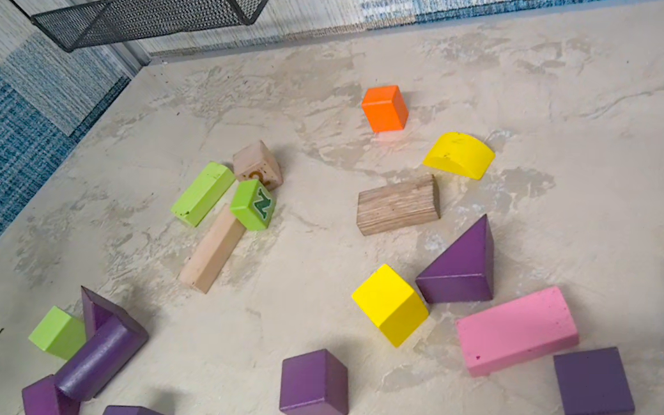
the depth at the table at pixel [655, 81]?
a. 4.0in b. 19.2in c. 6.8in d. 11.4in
d
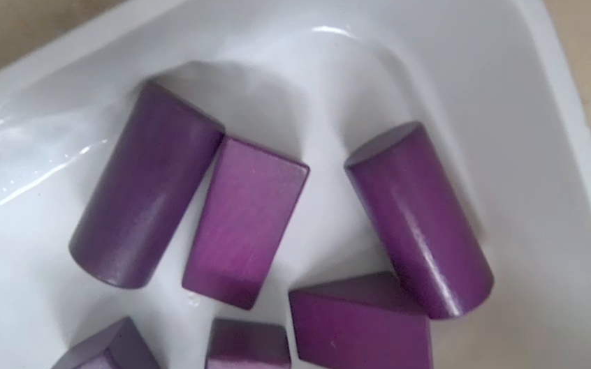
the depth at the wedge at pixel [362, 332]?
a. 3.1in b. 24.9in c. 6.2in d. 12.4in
c
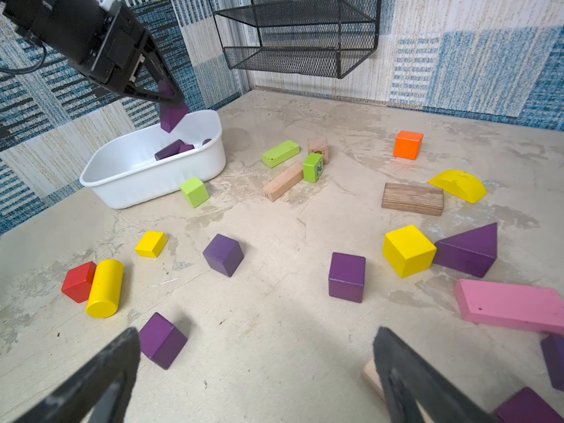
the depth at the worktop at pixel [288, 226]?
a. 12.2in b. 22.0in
a
